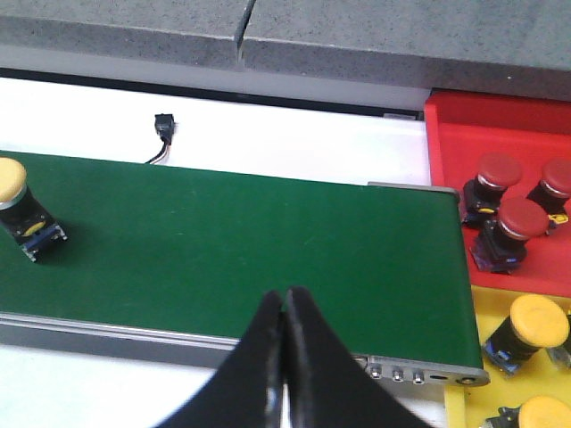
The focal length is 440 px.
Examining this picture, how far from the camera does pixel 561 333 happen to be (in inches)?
11.73

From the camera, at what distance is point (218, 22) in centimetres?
48.8

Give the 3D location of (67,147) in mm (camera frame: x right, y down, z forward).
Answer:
(-242, -63, 498)

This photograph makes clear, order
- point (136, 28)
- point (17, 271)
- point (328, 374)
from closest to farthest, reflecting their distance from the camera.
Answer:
point (328, 374), point (17, 271), point (136, 28)

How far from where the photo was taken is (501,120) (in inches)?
20.39

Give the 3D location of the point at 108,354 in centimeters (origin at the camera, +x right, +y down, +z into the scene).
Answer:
(-13.9, 12.0, 35.4)

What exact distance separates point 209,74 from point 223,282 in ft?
0.99

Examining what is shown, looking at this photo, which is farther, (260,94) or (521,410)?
(260,94)

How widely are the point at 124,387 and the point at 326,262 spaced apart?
18.7 cm

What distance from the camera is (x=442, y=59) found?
0.46 m

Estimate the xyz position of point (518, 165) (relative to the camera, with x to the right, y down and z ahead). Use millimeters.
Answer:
(206, -34, 387)

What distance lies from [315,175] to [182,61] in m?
0.20

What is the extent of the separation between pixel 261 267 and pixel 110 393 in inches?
6.09

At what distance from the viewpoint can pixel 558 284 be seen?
0.37 metres

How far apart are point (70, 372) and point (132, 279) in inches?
4.00

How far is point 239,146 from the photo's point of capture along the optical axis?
50.6 centimetres

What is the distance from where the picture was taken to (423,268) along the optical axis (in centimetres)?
33.5

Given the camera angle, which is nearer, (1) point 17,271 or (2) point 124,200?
(1) point 17,271

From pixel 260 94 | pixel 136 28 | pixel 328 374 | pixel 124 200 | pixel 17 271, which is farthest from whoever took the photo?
pixel 260 94

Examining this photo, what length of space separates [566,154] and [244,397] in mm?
548

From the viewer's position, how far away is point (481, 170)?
0.39m

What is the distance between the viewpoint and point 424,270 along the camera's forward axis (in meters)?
0.33

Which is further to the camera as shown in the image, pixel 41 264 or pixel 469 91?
pixel 469 91
